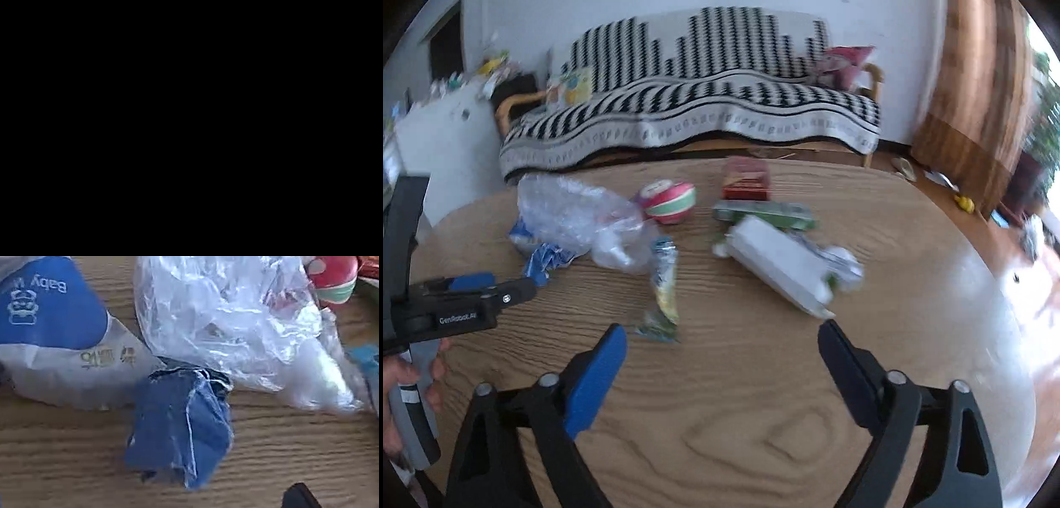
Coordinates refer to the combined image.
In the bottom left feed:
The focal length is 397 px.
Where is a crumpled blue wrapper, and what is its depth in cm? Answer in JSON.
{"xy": [179, 430], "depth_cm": 12.7}
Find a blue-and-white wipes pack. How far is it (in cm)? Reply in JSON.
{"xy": [33, 318], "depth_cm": 13.8}
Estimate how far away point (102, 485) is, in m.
0.149
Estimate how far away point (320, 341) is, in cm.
17.1
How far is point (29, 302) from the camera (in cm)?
13.9
